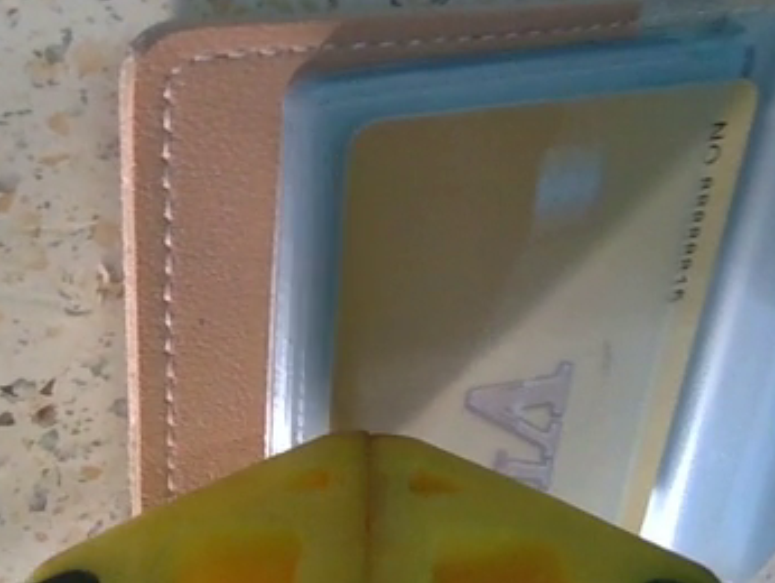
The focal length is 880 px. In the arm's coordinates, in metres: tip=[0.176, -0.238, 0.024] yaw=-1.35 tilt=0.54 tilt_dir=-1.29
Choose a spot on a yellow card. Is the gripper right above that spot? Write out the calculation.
Yellow card: pixel (536, 281)
Spot straight below the gripper: (306, 407)
Offset right in the image ≈ 0.024 m
Offset up in the image ≈ 0.016 m
Image right, in the arm's axes = (cos(yaw), sin(yaw)) = (cos(-1.35), sin(-1.35)) = (0.219, -0.976)
Image up, in the arm's axes = (-sin(yaw), cos(yaw)) = (0.976, 0.219)
Move = offset right · image right + offset up · image up = 0.024 · (0.219, -0.976) + 0.016 · (0.976, 0.219) = (0.021, -0.020) m
Target = tip + move = (0.176, -0.238) + (0.021, -0.020) = (0.197, -0.258) m
Length of the move = √(0.021² + (-0.020)²) = 0.029 m
Lined up (within 0.02 m)? 0.029 ≥ 0.02, so no
